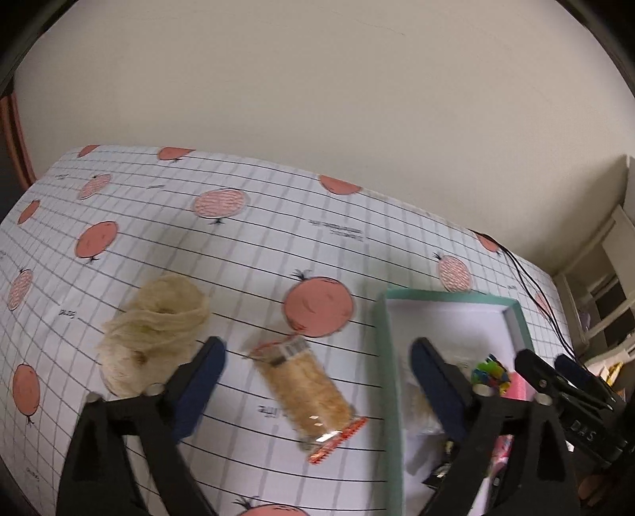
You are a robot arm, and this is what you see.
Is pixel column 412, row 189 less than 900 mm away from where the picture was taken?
Yes.
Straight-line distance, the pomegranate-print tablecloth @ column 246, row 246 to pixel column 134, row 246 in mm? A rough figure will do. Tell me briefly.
Just about 137 mm.
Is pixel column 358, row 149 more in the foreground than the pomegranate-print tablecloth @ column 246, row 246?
No.
